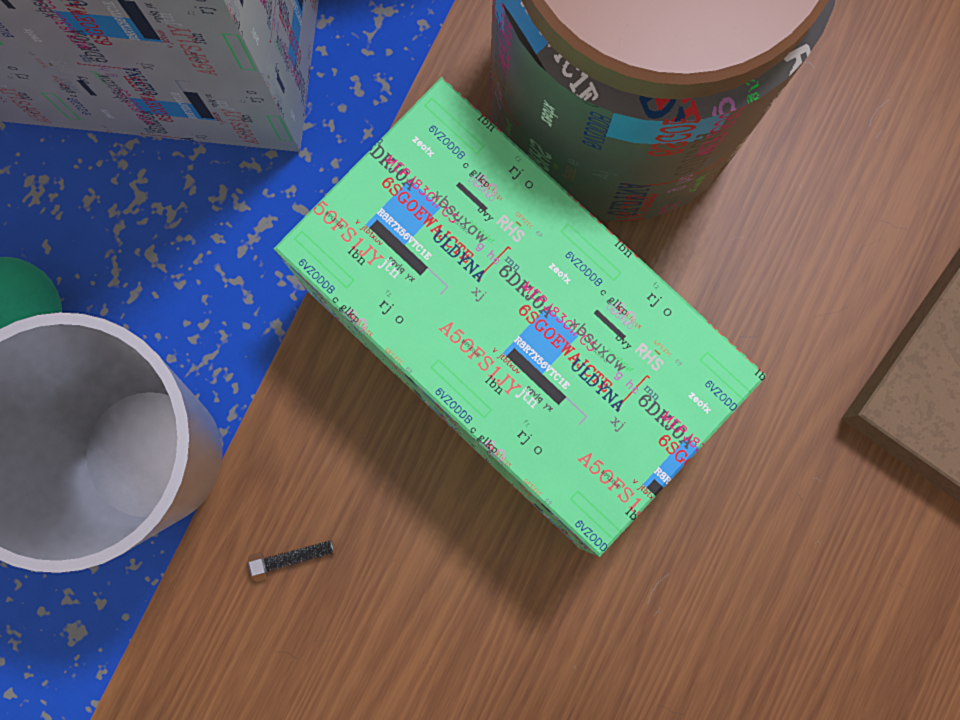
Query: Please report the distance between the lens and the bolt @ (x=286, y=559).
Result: About 418 millimetres.
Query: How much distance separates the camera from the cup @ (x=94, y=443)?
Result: The cup @ (x=94, y=443) sits about 424 millimetres away.
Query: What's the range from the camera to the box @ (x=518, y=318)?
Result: Maybe 358 millimetres.
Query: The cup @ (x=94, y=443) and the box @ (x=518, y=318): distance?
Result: I get 157 millimetres.
